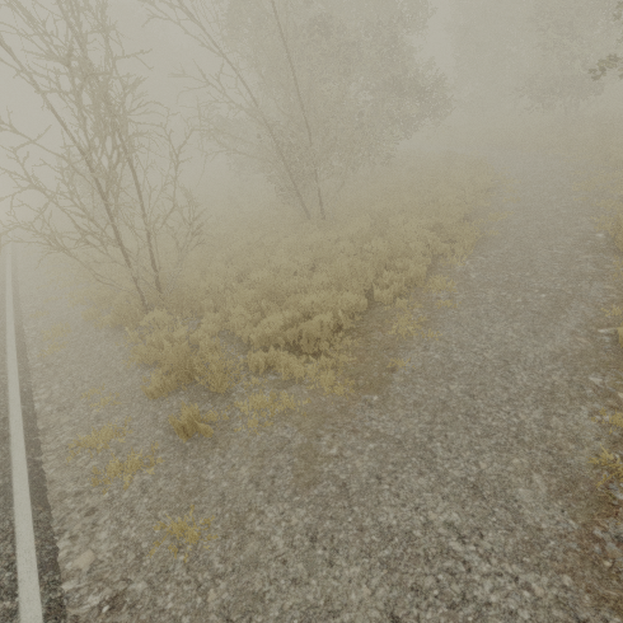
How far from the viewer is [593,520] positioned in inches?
158

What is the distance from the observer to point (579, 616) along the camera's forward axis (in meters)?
3.27

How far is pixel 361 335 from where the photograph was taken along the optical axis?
7.70 meters

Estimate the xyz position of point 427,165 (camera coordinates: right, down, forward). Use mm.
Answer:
(5337, -6716, 18660)

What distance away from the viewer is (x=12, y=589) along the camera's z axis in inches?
156

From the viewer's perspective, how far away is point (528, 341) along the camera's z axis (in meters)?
6.68

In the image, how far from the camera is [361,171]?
21.0 m

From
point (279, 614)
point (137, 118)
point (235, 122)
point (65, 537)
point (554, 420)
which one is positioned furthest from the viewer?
point (137, 118)

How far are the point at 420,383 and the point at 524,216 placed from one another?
8.29 metres

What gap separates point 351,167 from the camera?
18775 mm

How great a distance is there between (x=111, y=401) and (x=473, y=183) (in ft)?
47.8

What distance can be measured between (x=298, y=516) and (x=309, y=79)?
17.0 m

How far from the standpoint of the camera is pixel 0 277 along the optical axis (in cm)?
1457

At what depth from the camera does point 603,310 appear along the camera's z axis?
23.2 ft

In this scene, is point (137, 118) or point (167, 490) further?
point (137, 118)

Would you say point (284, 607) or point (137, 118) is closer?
point (284, 607)

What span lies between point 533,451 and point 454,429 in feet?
2.94

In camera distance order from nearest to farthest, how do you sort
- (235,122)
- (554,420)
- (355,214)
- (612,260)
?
(554,420) → (612,260) → (355,214) → (235,122)

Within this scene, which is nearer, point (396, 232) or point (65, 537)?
point (65, 537)

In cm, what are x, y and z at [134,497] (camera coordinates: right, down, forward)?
(-214, 224, 493)

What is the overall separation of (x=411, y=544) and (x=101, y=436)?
4487 mm

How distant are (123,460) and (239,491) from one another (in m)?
1.86
